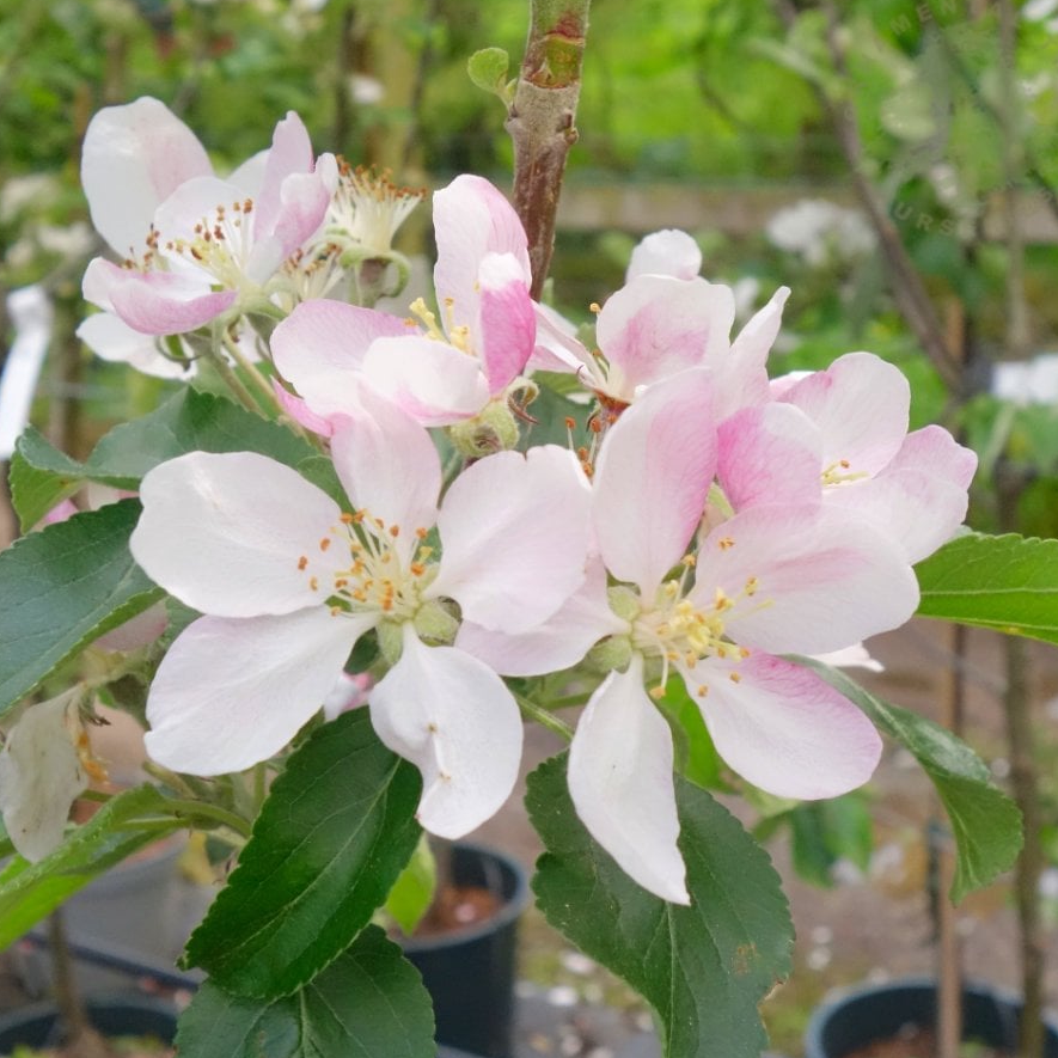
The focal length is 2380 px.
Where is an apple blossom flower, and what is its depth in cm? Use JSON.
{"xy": [708, 634], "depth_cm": 24.4}
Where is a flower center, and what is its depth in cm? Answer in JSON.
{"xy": [689, 627], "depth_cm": 24.4}
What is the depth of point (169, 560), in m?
0.236
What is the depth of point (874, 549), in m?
0.234
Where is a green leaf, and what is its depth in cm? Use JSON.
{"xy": [670, 936], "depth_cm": 25.0}
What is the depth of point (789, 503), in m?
0.236
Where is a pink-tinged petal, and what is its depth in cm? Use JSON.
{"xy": [629, 784], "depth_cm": 23.6}
